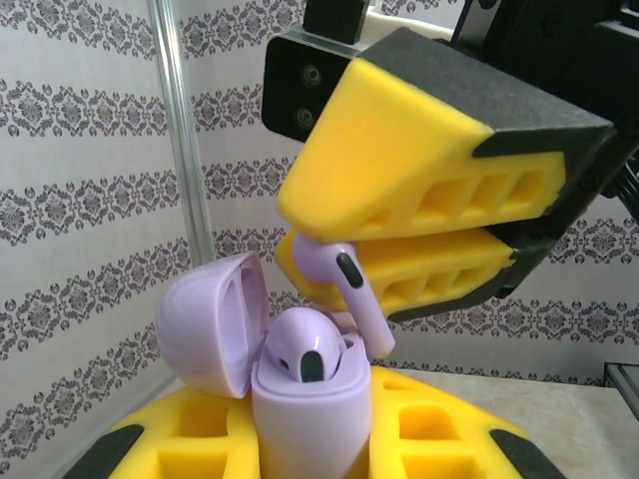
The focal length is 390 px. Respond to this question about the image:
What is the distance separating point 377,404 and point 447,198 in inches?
1.69

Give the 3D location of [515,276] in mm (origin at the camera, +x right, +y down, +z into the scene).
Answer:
(62, 10, 120)

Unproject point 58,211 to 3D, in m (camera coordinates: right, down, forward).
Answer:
(-0.359, -0.045, 0.549)

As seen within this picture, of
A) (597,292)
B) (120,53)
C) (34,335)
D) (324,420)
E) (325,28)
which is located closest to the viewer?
(324,420)

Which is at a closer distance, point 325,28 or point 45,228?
point 325,28

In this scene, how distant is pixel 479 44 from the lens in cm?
12.1

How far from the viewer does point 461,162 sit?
0.236ft

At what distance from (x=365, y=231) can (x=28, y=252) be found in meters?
0.579

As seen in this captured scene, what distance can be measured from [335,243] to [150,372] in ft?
2.407

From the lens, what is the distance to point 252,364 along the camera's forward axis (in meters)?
0.071

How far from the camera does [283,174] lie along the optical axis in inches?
28.91

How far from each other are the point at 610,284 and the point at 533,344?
0.150m

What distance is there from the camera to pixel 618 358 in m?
0.618

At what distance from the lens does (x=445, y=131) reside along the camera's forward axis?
70 mm

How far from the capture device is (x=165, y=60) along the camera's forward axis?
28.53 inches

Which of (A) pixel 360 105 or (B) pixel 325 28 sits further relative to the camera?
(B) pixel 325 28

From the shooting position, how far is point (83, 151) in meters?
0.587
